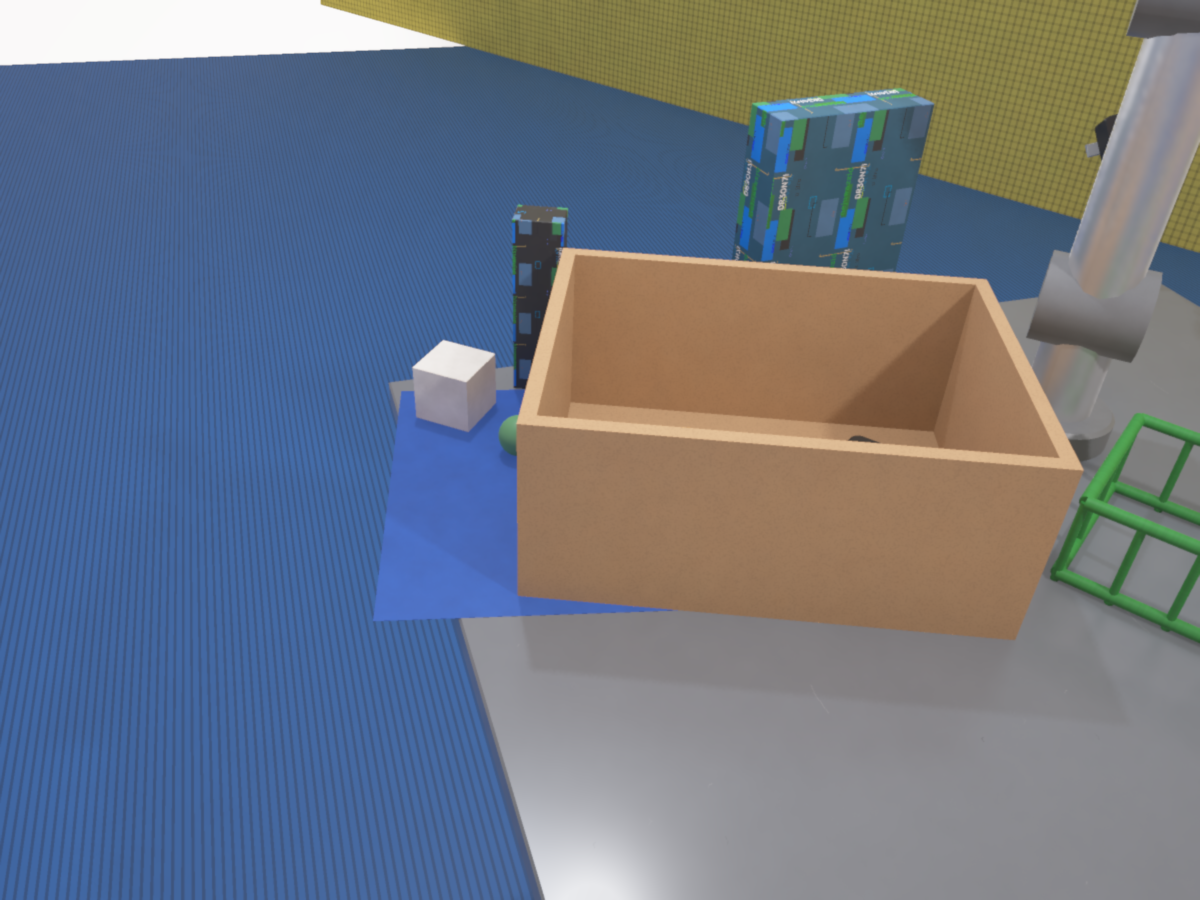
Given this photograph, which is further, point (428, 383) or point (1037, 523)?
point (428, 383)

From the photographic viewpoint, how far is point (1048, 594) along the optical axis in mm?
854

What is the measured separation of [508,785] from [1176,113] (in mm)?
735

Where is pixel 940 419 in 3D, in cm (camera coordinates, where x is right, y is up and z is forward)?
(34.2, 3.1, 101.9)

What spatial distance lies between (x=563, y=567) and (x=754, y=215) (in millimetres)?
430

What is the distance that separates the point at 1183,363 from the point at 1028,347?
0.176 m

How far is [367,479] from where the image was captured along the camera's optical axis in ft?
7.270

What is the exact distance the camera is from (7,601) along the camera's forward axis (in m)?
1.875

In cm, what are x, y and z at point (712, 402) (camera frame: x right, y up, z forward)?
(11.6, 4.9, 104.1)

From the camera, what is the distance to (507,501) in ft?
3.029

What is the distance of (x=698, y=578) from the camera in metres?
0.798

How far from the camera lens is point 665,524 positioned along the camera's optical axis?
2.522 ft

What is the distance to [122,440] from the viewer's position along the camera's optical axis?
229.3cm

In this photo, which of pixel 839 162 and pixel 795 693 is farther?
pixel 839 162

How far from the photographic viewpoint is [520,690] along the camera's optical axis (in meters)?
0.746

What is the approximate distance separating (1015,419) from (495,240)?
8.540 feet

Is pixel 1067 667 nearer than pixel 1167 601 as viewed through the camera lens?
Yes
